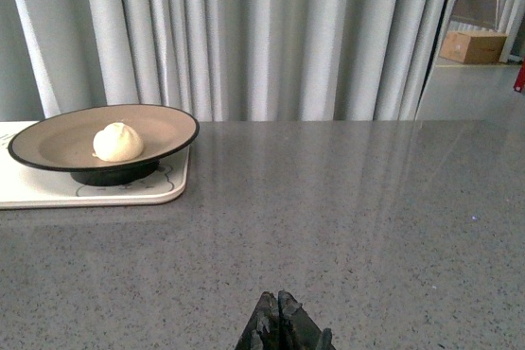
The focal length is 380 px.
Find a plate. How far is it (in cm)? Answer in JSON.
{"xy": [57, 144], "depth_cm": 48.3}
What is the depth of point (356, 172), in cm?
49.8
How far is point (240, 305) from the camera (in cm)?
28.8
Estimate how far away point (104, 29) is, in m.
0.585
